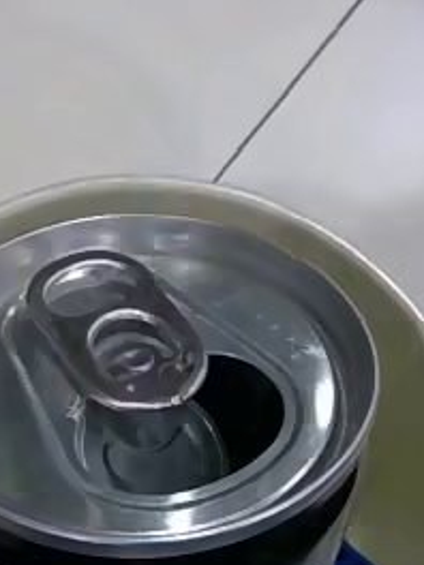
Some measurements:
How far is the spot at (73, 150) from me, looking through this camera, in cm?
About 55.2 centimetres.
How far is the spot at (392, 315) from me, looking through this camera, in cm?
About 28.2 centimetres.
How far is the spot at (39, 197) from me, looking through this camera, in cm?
About 27.8 centimetres.
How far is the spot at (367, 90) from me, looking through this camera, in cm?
About 59.9 centimetres.
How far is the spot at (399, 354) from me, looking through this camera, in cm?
About 28.6 centimetres.
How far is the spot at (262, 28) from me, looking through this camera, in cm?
About 61.4 centimetres.
